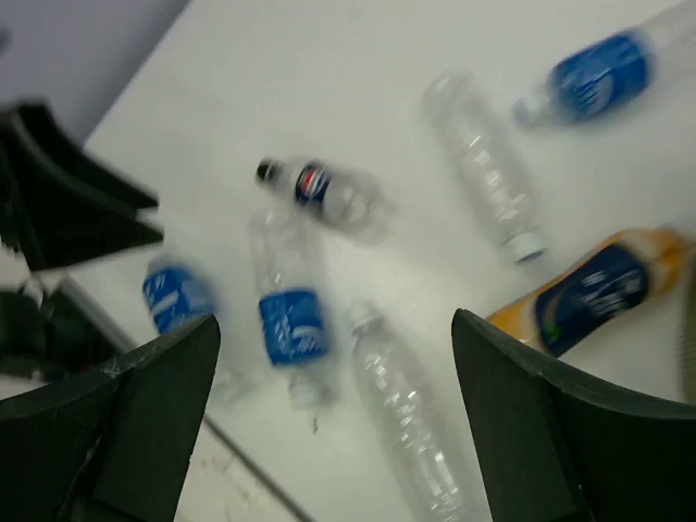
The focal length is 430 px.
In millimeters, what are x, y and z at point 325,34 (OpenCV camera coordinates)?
(-33, -315, 585)

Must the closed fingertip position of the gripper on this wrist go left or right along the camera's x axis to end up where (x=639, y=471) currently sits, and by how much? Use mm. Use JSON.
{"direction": "right", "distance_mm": 43}

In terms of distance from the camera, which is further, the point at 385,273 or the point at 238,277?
the point at 238,277

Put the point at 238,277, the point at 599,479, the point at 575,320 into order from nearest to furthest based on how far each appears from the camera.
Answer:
the point at 599,479 → the point at 575,320 → the point at 238,277

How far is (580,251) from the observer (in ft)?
1.36

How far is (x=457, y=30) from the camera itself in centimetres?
52.7

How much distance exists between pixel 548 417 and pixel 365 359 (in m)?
0.38

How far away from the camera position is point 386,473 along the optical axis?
1.346ft

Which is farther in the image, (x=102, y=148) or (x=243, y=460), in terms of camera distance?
(x=102, y=148)

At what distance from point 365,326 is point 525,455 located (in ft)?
1.21

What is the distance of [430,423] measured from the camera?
41.2cm

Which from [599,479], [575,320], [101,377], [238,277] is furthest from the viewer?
[238,277]

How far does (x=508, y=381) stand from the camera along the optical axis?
9.7cm

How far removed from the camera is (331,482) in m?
0.42

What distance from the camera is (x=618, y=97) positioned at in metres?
0.41

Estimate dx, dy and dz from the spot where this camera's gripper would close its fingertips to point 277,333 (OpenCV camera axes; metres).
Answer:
(-0.066, 0.049, 0.276)

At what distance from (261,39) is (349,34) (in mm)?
135

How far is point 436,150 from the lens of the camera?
486mm

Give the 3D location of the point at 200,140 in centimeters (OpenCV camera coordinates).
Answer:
(-20.7, -17.1, 59.3)

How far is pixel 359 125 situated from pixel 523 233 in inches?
9.32

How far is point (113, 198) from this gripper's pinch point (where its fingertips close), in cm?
24.5

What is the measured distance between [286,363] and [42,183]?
0.25 metres

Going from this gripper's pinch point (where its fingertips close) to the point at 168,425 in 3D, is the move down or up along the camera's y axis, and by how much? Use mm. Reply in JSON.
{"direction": "down", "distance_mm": 21}

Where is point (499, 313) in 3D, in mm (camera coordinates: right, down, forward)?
(130, 43, 371)

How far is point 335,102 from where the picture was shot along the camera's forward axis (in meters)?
0.55

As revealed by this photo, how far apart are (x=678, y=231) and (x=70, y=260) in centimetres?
51.2

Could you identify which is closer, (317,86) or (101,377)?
(101,377)
